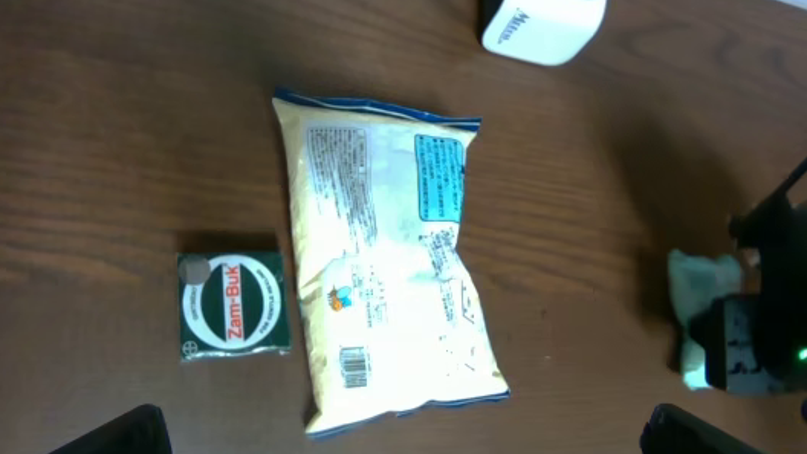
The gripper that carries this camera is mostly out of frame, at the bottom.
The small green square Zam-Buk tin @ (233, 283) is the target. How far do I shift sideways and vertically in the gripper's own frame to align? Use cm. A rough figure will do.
The gripper should go 10 cm left and 7 cm down.
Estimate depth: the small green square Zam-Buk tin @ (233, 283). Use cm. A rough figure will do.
I'd estimate 29 cm.
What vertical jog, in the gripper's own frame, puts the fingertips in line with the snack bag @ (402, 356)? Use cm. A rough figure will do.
In the end effector's frame, the vertical correction needed to align with the snack bag @ (402, 356) is 12 cm down.
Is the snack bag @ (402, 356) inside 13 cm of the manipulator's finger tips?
Nope
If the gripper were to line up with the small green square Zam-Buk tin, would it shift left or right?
From what I can see, left.
